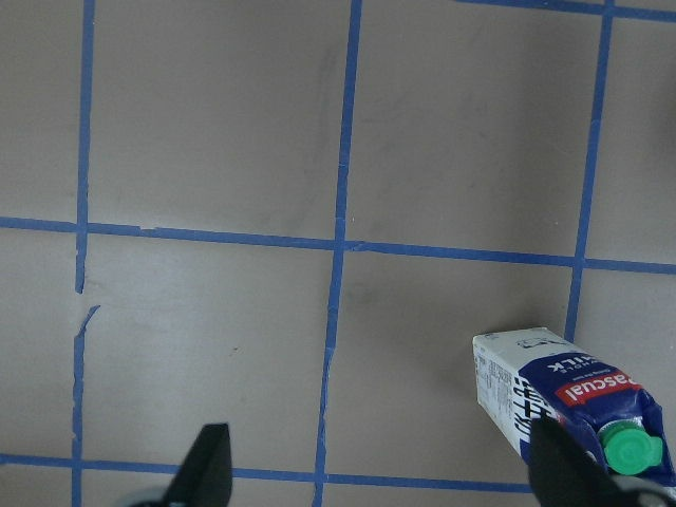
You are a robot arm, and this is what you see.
Along the optical axis, the point at (51, 112) is offset behind the point at (545, 396) by 10.9 cm.
From where the picture was taken, the point at (495, 108) is about 46.6 cm away.
The scene depth at the point at (317, 24) is 45.2 cm.
Straight-line distance, the point at (590, 255) to the point at (51, 112): 53.6 cm.
Looking through the camera, the point at (590, 255) is about 48.5 cm away.
From the point at (221, 305) to the point at (495, 108) it is 32.6 cm.
